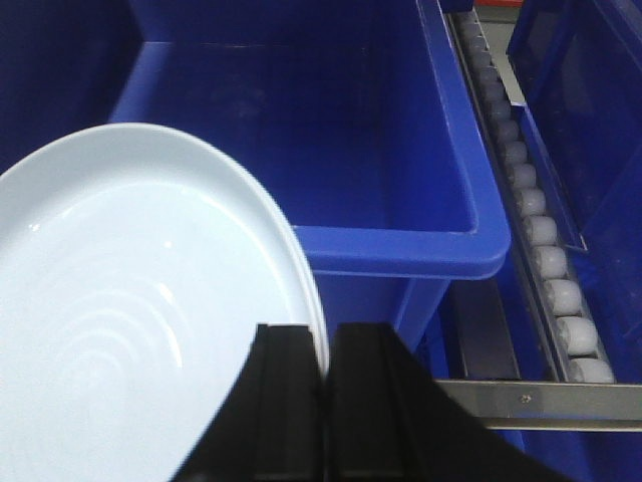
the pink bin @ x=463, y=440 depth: not in this picture
pixel of the blue bin: x=402, y=242
